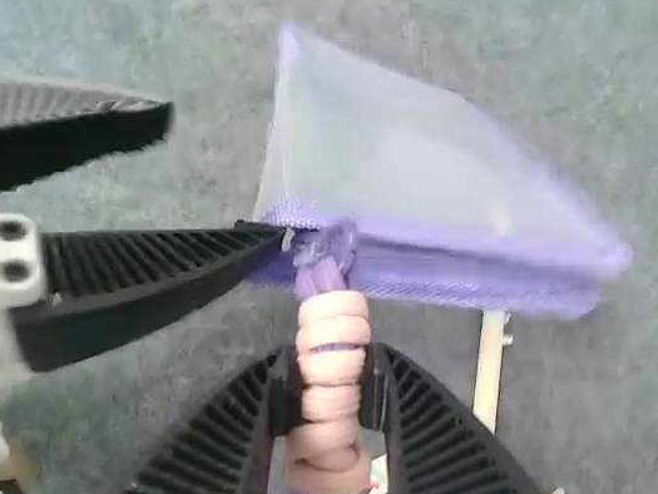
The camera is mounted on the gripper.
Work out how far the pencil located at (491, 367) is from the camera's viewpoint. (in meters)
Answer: 0.300 m.
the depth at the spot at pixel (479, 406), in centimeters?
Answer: 29.6 cm.
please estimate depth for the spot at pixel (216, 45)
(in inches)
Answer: 14.5 in.
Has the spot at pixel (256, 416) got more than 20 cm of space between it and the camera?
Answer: No.
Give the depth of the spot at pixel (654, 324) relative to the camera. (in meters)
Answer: 0.322 m.
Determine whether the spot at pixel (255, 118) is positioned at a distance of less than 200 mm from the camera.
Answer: No.
